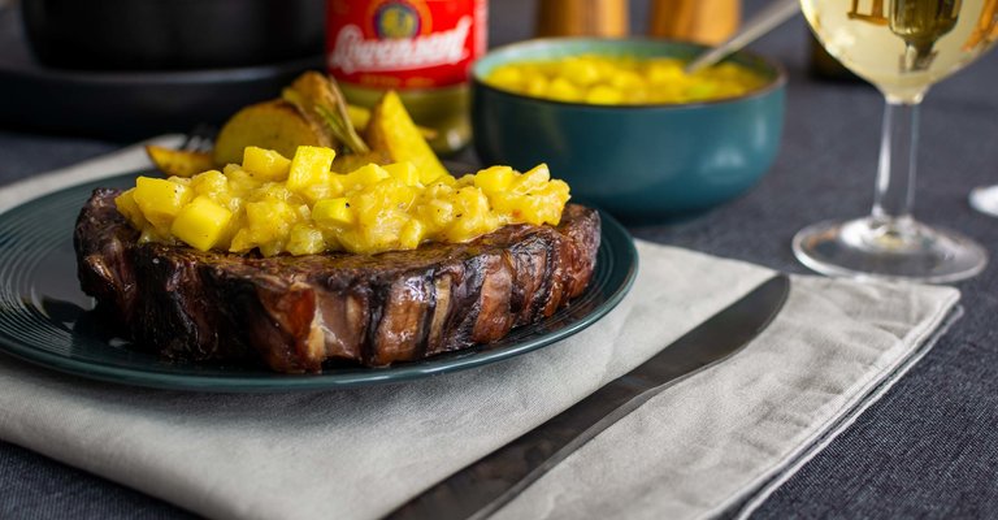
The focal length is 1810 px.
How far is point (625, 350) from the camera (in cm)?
64.0
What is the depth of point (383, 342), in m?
0.57
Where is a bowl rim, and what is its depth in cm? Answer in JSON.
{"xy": [633, 107], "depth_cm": 75.4}
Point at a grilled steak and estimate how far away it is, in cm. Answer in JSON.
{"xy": [332, 291], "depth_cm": 56.3}
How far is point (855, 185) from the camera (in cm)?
86.8
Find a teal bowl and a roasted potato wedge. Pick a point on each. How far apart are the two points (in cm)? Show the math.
Teal bowl: pixel (633, 134), depth ≈ 76.2 cm
Roasted potato wedge: pixel (268, 131), depth ≈ 70.9 cm
Difference in the image plane ≈ 14.7 cm
Depth difference = 76.2 − 70.9 = 5.3 cm
Distance = √(difference in the image plane² + depth difference²) = √(14.7² + 5.3²) = 15.6 cm
